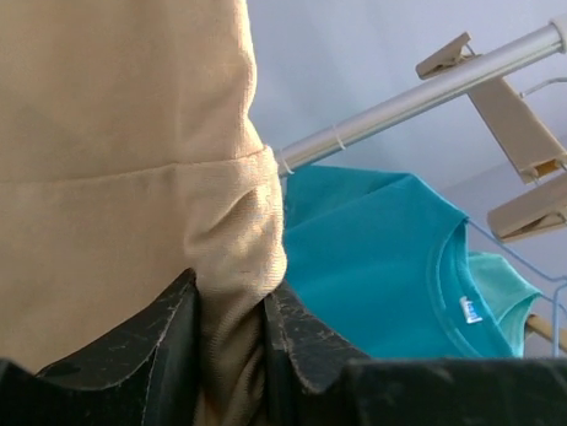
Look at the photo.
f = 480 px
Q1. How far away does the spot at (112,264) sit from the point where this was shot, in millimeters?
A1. 147mm

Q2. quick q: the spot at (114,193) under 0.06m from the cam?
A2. no

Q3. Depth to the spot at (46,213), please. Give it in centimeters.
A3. 14.9cm

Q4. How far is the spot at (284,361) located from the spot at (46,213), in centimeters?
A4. 10.6cm

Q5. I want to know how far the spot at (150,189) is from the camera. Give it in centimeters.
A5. 14.1cm

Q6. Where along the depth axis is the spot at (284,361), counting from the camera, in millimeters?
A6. 80mm

